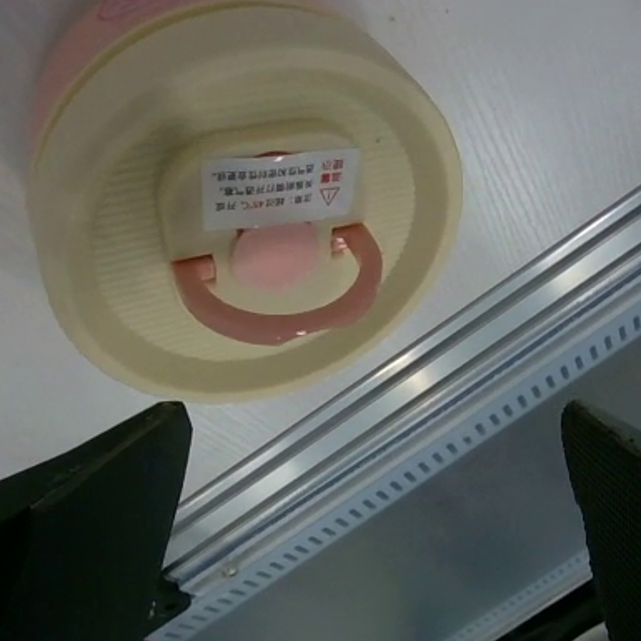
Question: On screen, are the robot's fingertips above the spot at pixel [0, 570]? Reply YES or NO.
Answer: YES

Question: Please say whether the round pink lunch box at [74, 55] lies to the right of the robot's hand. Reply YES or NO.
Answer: NO

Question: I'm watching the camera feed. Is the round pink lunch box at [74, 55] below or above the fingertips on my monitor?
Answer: above

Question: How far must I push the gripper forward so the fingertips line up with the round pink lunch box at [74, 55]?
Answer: about 6.6 cm

